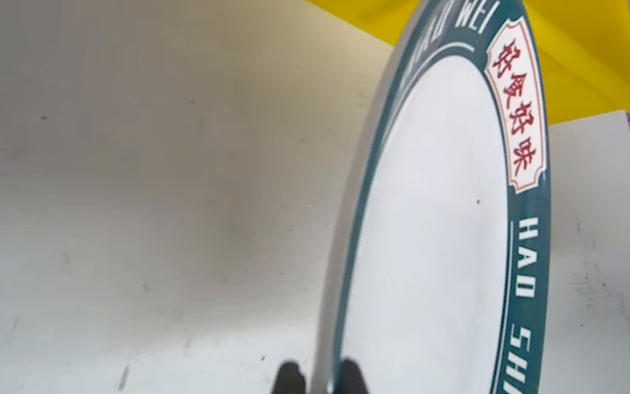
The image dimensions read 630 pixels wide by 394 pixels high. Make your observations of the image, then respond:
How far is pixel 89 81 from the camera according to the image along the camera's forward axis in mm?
230

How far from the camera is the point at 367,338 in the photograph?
0.143 meters

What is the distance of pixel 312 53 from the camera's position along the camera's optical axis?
326 mm

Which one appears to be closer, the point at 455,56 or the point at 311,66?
the point at 455,56

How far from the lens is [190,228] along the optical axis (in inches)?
10.06

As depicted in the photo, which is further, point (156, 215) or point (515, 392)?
point (156, 215)

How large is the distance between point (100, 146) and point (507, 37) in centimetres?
16.9

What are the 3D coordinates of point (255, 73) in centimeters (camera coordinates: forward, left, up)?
(29.3, 3.3, 6.5)

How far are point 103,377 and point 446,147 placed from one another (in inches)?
6.08

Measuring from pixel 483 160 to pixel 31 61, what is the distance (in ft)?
0.599

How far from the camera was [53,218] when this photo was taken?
0.216 m

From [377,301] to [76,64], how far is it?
0.538 ft

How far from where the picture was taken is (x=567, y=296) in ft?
1.624

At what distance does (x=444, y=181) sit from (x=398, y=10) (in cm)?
18.1

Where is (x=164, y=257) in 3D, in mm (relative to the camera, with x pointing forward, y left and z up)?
(246, 66, -23)

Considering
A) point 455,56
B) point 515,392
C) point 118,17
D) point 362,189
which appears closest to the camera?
point 362,189

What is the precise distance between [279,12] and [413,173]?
0.619ft

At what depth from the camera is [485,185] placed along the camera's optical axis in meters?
0.203

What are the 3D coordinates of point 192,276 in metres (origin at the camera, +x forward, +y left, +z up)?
(0.255, 0.055, -0.031)

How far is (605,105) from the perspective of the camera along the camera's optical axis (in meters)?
0.445

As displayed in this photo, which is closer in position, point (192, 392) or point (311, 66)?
point (192, 392)

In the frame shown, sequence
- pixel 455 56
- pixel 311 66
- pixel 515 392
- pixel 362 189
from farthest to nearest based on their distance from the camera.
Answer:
pixel 311 66 > pixel 515 392 > pixel 455 56 > pixel 362 189

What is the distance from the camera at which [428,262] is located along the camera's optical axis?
0.172 metres
